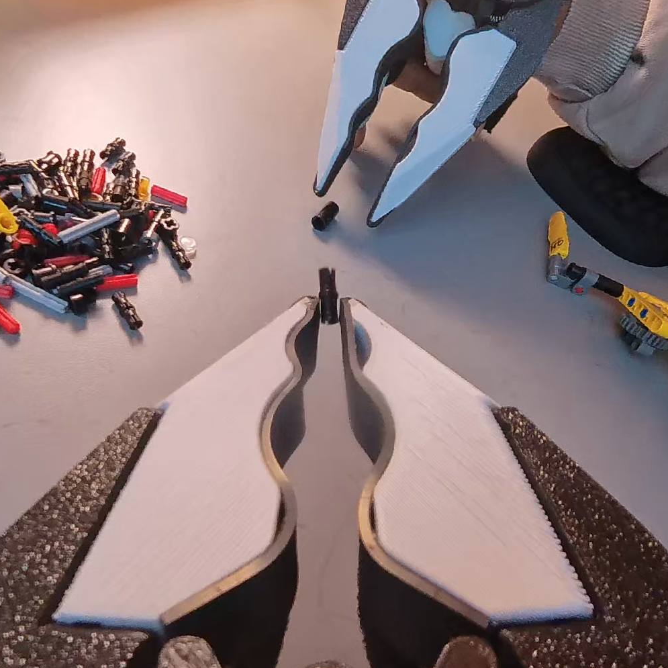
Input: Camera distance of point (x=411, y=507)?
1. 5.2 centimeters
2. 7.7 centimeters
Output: 2
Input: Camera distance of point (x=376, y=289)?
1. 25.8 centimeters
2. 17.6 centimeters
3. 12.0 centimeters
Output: 1
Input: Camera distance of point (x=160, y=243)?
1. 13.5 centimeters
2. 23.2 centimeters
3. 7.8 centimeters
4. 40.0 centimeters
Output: 2
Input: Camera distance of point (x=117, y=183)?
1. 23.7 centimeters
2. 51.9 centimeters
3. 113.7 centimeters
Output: 1
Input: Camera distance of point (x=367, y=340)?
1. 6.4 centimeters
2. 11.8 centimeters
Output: 2
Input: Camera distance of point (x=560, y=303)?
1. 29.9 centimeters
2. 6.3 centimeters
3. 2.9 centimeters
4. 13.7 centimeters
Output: 1
